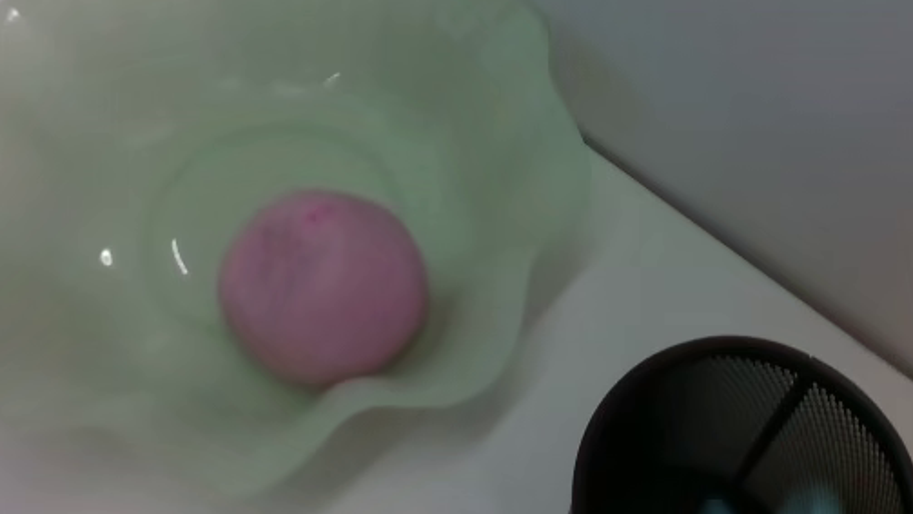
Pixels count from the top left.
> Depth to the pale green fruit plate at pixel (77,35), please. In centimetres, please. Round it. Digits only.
39
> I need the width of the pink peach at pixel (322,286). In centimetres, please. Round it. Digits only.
7
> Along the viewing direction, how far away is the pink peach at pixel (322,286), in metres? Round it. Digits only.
0.34
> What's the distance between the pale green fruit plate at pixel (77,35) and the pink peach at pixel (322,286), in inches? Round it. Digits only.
5
